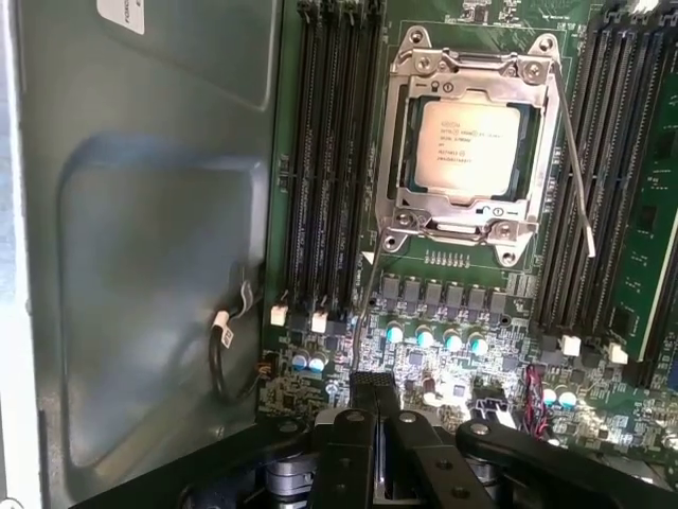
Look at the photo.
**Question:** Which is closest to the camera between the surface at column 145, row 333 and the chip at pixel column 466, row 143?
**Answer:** surface at column 145, row 333

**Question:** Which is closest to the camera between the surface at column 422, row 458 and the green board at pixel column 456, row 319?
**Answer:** surface at column 422, row 458

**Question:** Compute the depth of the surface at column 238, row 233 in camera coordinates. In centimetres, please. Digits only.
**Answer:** 19.2

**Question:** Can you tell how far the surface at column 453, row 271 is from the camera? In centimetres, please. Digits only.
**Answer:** 20.3

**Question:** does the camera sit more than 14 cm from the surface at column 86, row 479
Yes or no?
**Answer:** No.

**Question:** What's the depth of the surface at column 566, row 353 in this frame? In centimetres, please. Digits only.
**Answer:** 18.3

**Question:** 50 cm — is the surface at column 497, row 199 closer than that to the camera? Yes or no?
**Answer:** Yes.

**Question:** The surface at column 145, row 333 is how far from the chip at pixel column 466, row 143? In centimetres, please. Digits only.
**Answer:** 14.8

